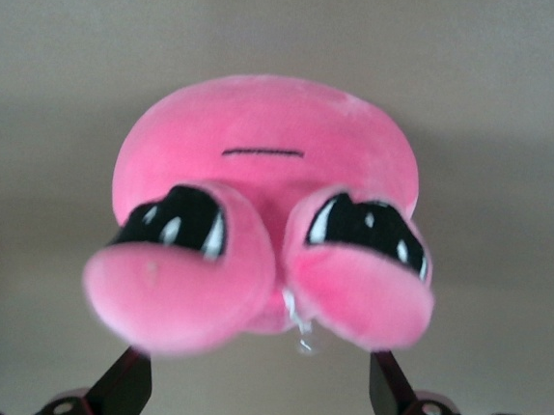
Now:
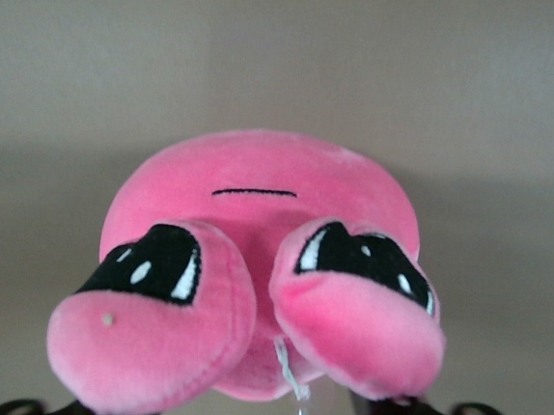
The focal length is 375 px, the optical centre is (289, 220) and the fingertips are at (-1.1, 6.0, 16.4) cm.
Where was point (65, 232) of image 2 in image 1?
[73, 181]
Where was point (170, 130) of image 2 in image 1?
[171, 72]
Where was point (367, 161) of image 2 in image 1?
[372, 110]
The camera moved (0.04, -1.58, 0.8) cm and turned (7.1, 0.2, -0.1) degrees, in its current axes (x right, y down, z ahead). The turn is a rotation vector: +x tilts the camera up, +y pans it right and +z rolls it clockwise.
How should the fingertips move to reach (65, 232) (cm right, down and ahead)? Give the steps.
Same point in image 1: (73, 181)
Lens distortion: small
With the camera's turn undone = (73, 181) rotated by (-7.1, -0.2, 0.1) degrees = (72, 227)
Shift in x = 72 − 65 = 7 px, too small to triangulate
Estimated depth ≈ 30.3 cm
Right of the camera ≈ -18.3 cm
Down from the camera ≈ 0.9 cm
Offset = (right, down, depth) − fingertips = (-18.3, 0.9, 30.3) − (-1.1, 6.0, 16.4) = (-17.2, -5.1, 13.9) cm
Between the fingers? no
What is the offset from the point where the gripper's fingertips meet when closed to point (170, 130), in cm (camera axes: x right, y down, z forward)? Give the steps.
Same point in image 1: (171, 72)
Lens distortion: small
With the camera's turn undone = (171, 72) rotated by (-7.1, -0.2, 0.1) degrees = (174, 123)
Shift in y = 123 − 130 = -7 px, too small to triangulate
Estimated depth ≈ 27.8 cm
Right of the camera = (x − centre x) × depth ÷ focal length = (170 − 289) × 27.8 ÷ 375 = -8.8 cm
Down from the camera = (y − centre y) × depth ÷ focal length = (130 − 220) × 27.8 ÷ 375 = -6.7 cm
Offset = (right, down, depth) − fingertips = (-8.8, -6.7, 27.8) − (-1.1, 6.0, 16.4) = (-7.7, -12.7, 11.4) cm
Between the fingers? no
